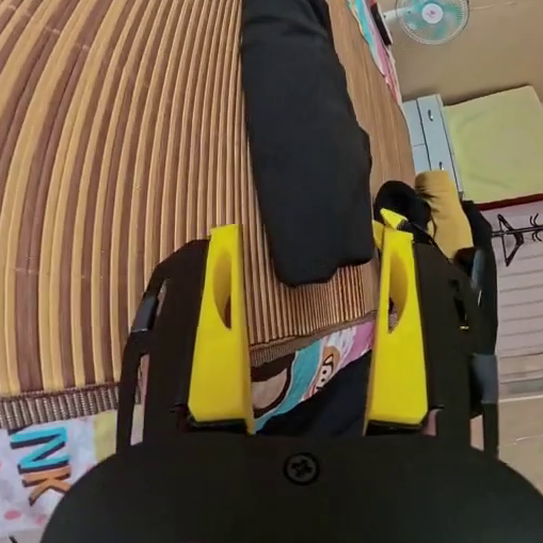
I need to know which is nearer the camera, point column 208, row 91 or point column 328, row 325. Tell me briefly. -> The closer one is point column 208, row 91.
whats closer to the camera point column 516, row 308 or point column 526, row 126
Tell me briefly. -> Point column 526, row 126 is nearer the lens.
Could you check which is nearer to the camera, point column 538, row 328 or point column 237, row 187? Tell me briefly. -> Point column 237, row 187 is closer.
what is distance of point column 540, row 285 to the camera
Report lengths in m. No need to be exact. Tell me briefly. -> I'd estimate 1.9 metres.
